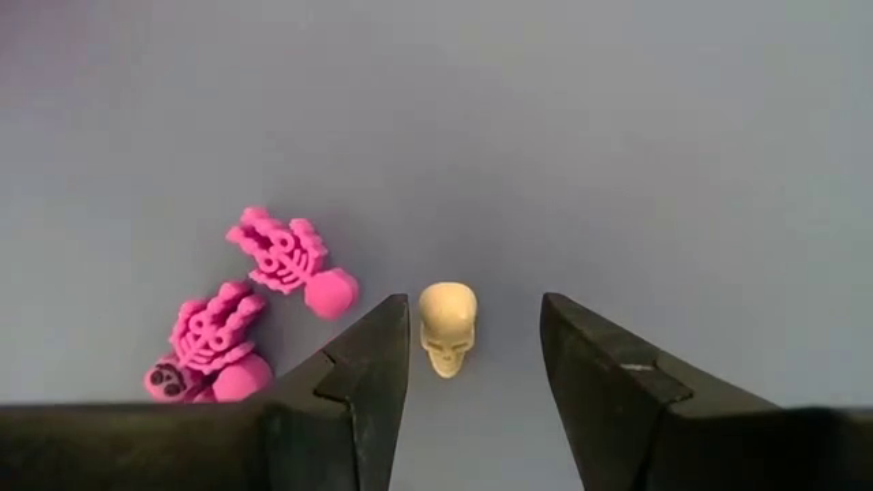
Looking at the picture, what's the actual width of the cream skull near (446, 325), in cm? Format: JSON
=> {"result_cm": 1.4}
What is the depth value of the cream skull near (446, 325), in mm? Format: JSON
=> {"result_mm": 108}
